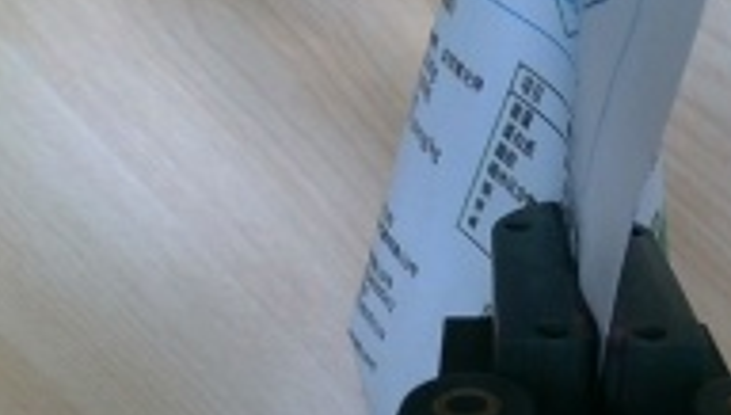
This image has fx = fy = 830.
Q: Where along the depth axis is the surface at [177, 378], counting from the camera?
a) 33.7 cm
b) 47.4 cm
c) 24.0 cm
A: c)
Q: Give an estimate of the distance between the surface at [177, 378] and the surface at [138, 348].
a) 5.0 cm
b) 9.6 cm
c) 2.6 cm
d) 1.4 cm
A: d)
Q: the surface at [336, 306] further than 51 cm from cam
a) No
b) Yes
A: a)
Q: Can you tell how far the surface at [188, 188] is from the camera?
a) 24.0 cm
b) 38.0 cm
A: a)
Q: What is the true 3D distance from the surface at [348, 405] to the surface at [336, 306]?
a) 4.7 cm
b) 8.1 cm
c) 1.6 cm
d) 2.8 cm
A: d)
